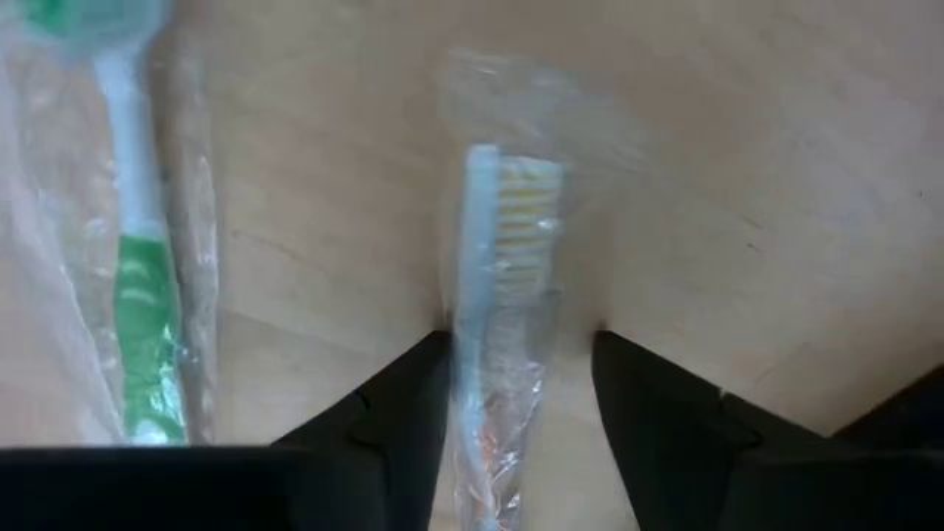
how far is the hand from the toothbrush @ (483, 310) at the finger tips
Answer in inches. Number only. 0.6
